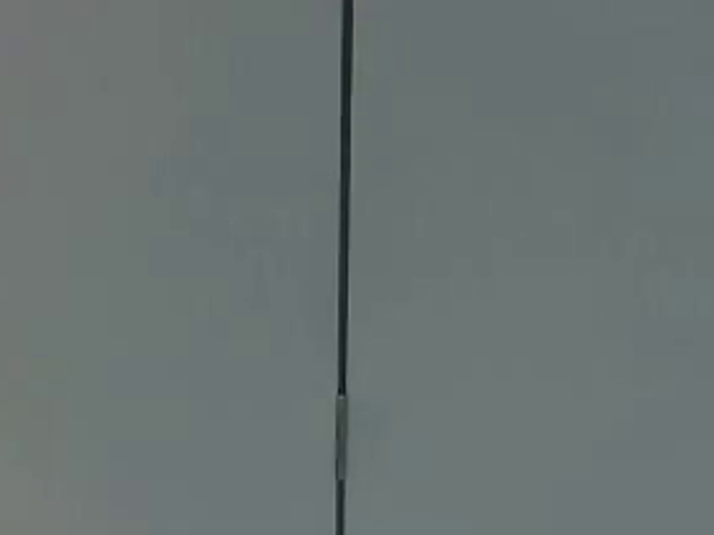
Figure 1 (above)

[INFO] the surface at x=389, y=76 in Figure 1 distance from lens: 56.1 cm
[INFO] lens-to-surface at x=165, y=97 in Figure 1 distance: 55.2 cm
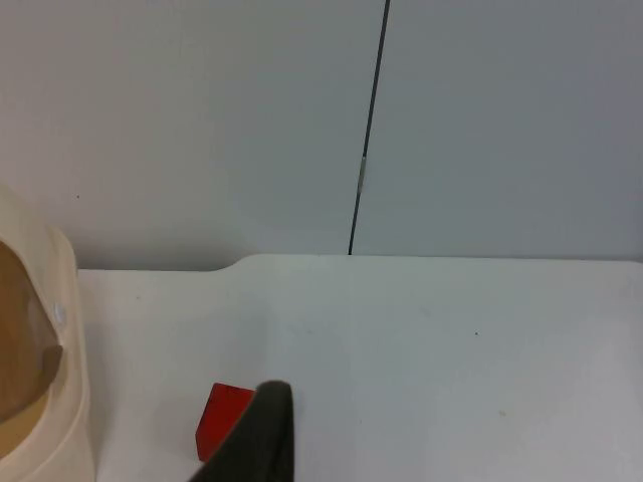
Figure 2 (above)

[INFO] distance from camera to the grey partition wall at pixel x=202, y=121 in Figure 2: 58.1 cm
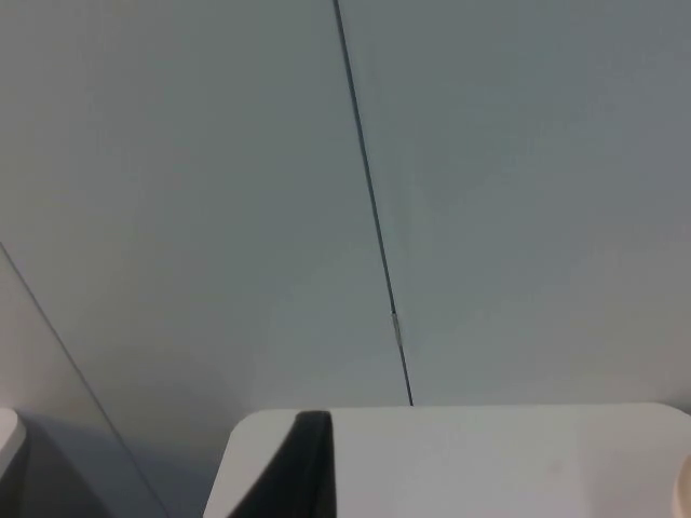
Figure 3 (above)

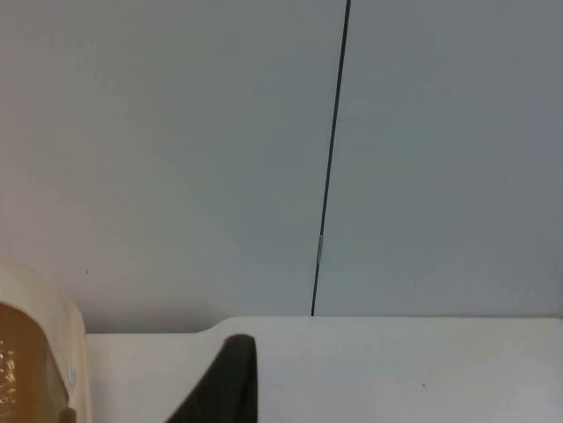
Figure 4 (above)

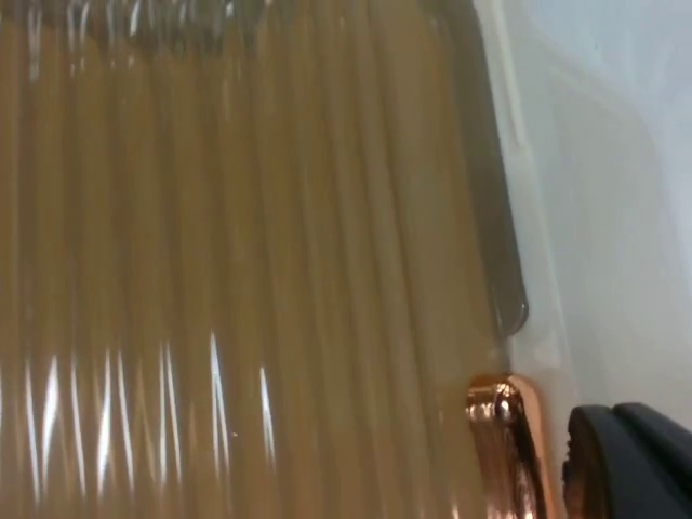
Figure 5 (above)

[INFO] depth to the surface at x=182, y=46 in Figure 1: 54.2 cm
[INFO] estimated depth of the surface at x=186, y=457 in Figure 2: 53.7 cm
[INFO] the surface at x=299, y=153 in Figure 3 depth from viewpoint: 56.5 cm
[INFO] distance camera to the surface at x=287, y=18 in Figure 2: 51.1 cm
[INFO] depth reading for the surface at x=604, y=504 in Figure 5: 8.5 cm
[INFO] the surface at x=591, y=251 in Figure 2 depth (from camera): 75.4 cm
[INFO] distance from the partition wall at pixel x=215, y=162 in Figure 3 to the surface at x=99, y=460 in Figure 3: 53.4 cm
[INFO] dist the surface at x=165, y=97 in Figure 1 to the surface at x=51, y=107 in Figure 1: 4.0 cm
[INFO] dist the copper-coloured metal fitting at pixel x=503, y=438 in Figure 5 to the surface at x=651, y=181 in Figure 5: 15.4 cm
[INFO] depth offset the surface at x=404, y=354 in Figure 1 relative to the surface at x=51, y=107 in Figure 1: 8.7 cm
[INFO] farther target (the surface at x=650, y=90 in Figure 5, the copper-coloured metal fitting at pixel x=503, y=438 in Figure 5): the surface at x=650, y=90 in Figure 5
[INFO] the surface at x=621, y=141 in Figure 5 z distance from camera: 24.8 cm
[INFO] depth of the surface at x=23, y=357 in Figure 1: 60.5 cm
